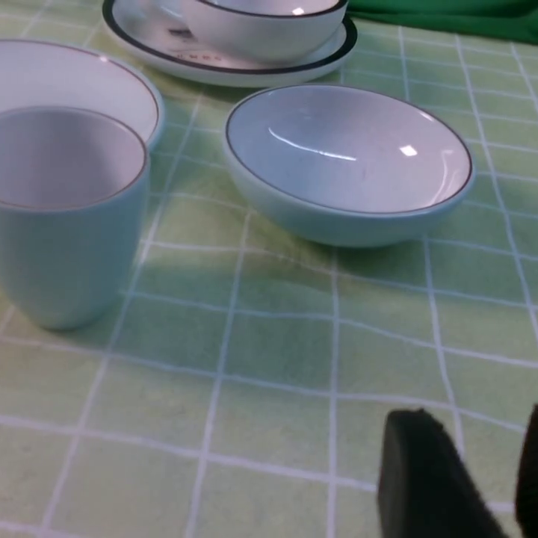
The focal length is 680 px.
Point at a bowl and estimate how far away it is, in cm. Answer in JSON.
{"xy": [347, 150], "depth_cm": 39.9}
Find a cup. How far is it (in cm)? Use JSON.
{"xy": [52, 217], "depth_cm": 23.1}
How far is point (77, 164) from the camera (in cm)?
28.5
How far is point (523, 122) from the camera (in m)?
0.47
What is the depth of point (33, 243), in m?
0.24
